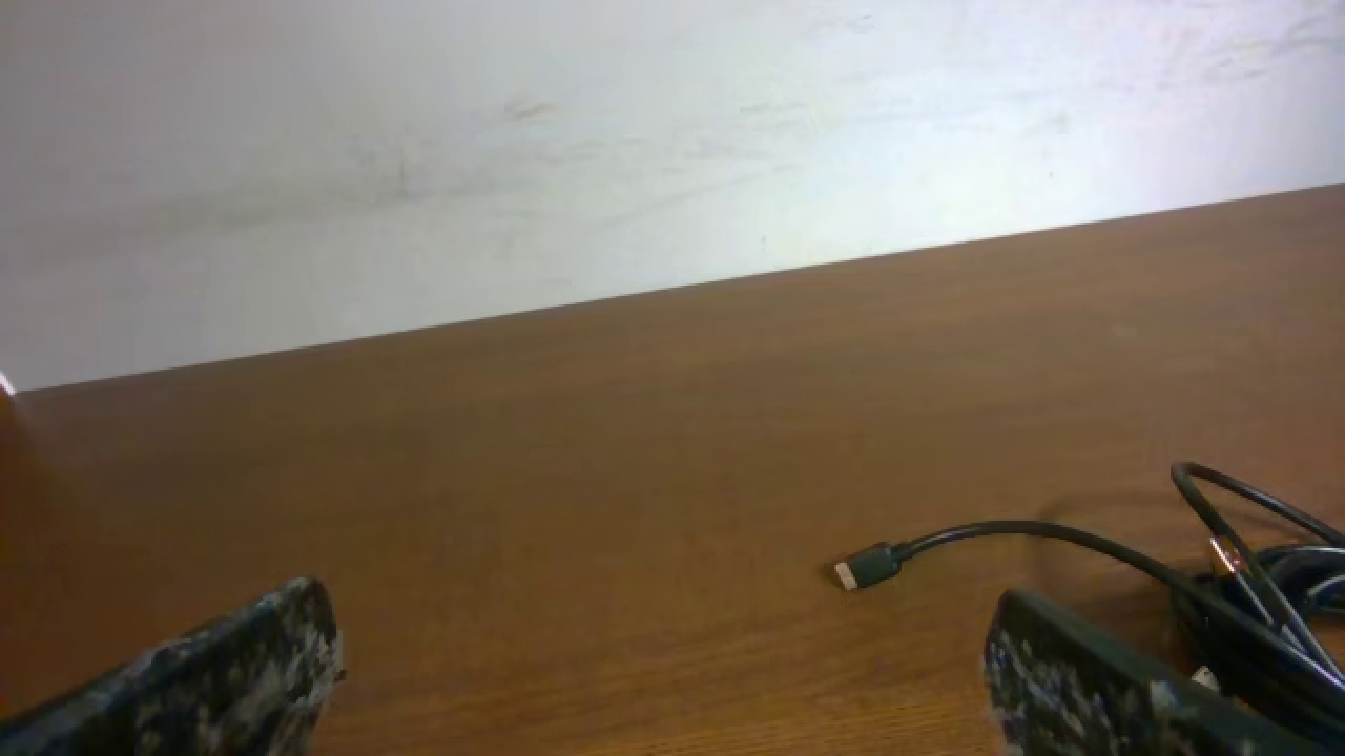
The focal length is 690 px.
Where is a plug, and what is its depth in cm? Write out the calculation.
Location: (871, 565)
Edges: (841, 578), (893, 556)
Size in pixels = sqrt((893 - 841)^2 + (578 - 556)^2) = 56 px
Physical size ≈ 2.6 cm
Distance = focal length * physical size / size in pixels = 690 * 2.6 / 56 = 32.0 cm
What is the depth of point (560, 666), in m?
0.292
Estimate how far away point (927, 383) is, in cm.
44.5
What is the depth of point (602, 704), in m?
0.274
